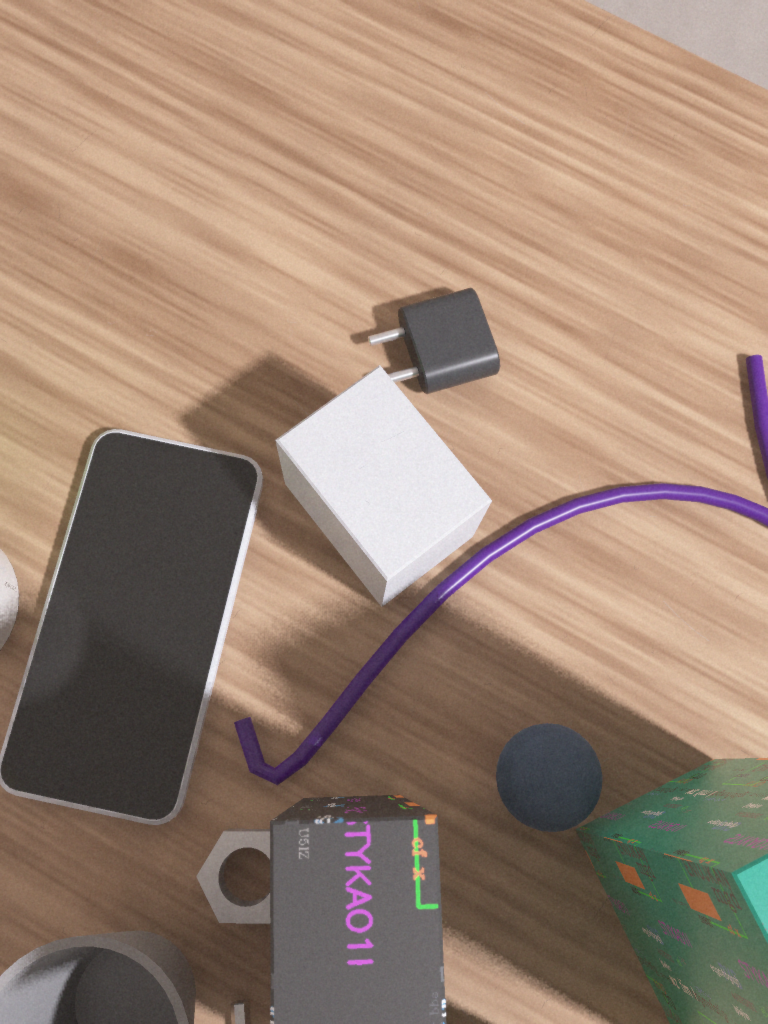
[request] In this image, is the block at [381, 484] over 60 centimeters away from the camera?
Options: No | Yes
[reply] No
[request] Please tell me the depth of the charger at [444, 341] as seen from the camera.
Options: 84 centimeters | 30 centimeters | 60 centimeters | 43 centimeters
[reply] 43 centimeters
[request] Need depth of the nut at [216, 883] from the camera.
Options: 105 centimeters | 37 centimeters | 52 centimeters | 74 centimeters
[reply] 37 centimeters
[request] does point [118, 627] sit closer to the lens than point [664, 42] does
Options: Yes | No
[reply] Yes
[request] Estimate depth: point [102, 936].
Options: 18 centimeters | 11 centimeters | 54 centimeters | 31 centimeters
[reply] 31 centimeters
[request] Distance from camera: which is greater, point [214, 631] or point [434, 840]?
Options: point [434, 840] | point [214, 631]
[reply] point [214, 631]
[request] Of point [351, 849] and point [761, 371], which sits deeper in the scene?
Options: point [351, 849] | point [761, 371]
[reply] point [761, 371]
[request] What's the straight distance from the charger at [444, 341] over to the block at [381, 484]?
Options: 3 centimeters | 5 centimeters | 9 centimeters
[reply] 9 centimeters
